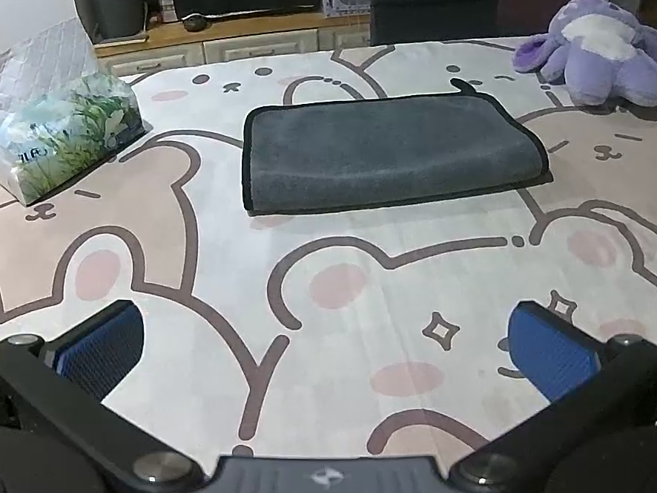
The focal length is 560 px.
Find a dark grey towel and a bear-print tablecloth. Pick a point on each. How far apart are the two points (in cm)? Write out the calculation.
Dark grey towel: at (391, 149), depth ≈ 55.7 cm
Bear-print tablecloth: at (328, 304), depth ≈ 41.8 cm
Difference across the image ≈ 14.1 cm
Depth difference = 55.7 − 41.8 = 13.9 cm
Distance = √(difference across the image² + depth difference²) = √(14.1² + 13.9²) = 19.8 cm
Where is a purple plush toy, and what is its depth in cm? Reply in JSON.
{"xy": [602, 62], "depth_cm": 60.7}
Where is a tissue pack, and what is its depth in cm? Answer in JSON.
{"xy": [61, 129], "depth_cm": 53.0}
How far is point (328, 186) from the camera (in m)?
0.50
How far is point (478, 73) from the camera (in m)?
0.71
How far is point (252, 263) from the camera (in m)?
0.46
